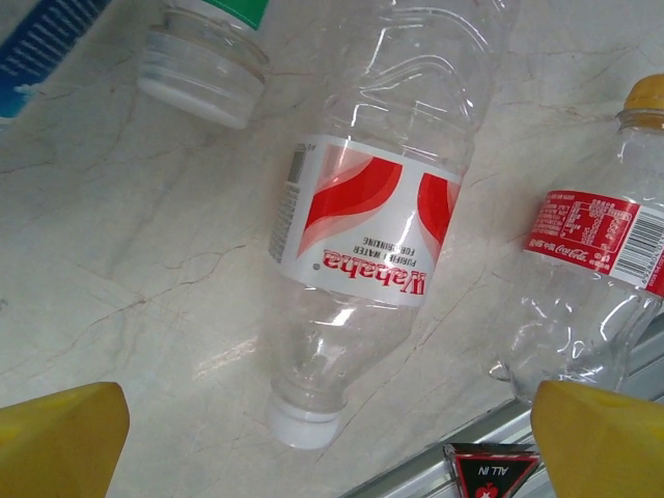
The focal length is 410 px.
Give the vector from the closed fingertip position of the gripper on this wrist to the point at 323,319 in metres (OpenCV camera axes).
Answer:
(-0.002, -0.011, 0.049)

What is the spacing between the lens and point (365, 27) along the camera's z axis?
136 mm

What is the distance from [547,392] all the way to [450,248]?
0.13 meters

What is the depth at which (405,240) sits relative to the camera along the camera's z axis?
0.447ft

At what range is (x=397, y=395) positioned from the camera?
221 millimetres

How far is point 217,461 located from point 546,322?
0.17 m

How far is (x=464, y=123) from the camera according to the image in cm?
13.8

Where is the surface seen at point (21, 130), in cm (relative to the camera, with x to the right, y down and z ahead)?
(-11.8, -4.7, 15.6)

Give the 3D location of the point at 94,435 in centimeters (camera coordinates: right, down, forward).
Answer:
(-4.6, 3.7, 8.1)

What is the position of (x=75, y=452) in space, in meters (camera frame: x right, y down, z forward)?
(-0.047, 0.038, 0.075)

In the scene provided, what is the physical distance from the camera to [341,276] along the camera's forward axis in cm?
13.4

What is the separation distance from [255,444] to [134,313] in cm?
9.1

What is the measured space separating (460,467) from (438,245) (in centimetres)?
15.9

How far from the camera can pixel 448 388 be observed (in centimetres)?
22.8

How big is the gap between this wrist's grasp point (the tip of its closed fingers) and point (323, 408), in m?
0.07

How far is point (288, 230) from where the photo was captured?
14.0 cm

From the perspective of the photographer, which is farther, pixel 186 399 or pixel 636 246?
pixel 186 399

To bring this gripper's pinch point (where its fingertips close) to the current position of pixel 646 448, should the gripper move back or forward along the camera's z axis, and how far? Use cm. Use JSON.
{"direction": "back", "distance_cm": 3.0}

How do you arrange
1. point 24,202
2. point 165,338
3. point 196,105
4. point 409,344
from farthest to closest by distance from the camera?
point 409,344, point 165,338, point 24,202, point 196,105

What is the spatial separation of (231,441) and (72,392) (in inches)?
5.47

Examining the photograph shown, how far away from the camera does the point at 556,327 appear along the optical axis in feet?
0.60

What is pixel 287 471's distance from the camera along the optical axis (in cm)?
21.5

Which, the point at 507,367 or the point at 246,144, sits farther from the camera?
the point at 507,367

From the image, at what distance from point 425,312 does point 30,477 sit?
0.18 meters

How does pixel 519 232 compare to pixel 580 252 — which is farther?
pixel 519 232

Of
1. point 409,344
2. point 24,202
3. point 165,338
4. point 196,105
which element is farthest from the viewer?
point 409,344

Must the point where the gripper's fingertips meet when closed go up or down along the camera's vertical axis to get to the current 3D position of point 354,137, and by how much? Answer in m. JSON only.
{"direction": "up", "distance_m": 0.071}
